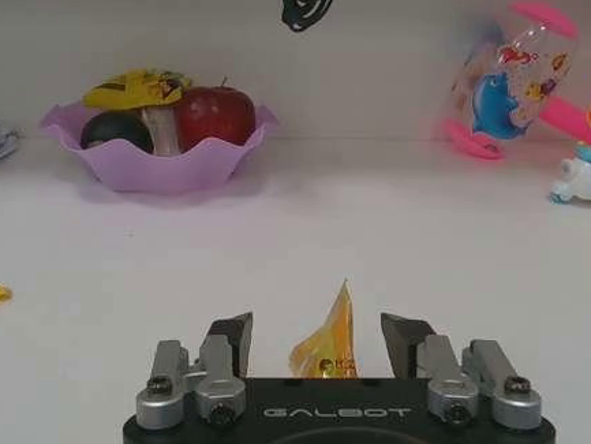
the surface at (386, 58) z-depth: 25 in.
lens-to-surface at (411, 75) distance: 25 in.
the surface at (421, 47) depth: 25 in.
